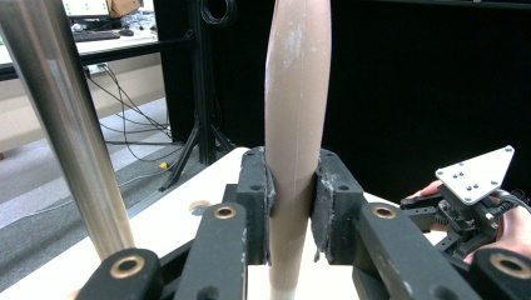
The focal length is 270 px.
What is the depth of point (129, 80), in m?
1.477
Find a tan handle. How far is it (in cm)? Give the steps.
Pixel: (294, 144)
Opposite edges: (265, 143), (319, 146)
Span in the image = √((319 - 265)² + (146 - 143)²) = 54 px
Actual span ≈ 1.7 cm
Distance from the camera = focal length · actual span / span in the image = 270 · 1.7 / 54 = 8.5 cm
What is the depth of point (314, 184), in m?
0.094
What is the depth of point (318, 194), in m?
0.089
